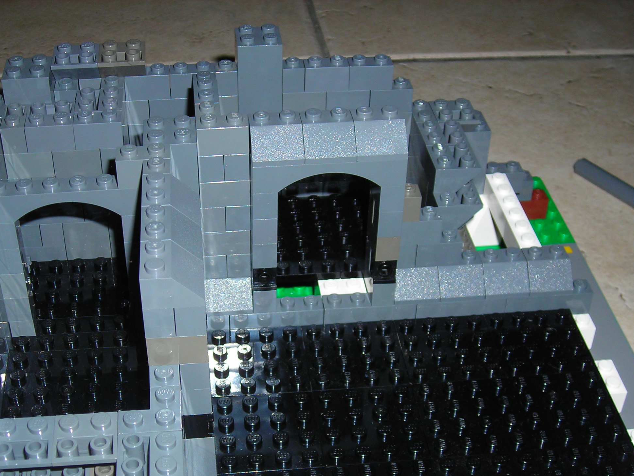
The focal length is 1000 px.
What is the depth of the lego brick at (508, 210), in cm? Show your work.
Endpoints: (488, 173), (525, 248)
Physical size ≈ 3.1 cm
Apparent size = √((525 − 488)² + (248 − 173)²) = 84 px
Depth = focal length × physical size ÷ apparent size = 1000 × 3.1 ÷ 84 = 36.9 cm
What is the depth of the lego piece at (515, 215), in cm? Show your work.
Endpoints: (488, 173), (525, 248)
Physical size ≈ 3.1 cm
Apparent size = √((525 − 488)² + (248 − 173)²) = 84 px
Depth = focal length × physical size ÷ apparent size = 1000 × 3.1 ÷ 84 = 36.9 cm
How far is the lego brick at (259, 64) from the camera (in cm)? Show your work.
Endpoints: (264, 24), (267, 111)
Physical size ≈ 3.1 cm
Apparent size = √((267 − 264)² + (111 − 24)²) = 87 px
Depth = focal length × physical size ÷ apparent size = 1000 × 3.1 ÷ 87 = 35.6 cm
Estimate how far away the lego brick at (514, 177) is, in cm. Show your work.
Endpoints: (488, 162), (531, 197)
Physical size ≈ 2.2 cm
Apparent size = √((531 − 488)² + (197 − 162)²) = 55 px
Depth = focal length × physical size ÷ apparent size = 1000 × 2.2 ÷ 55 = 40.0 cm
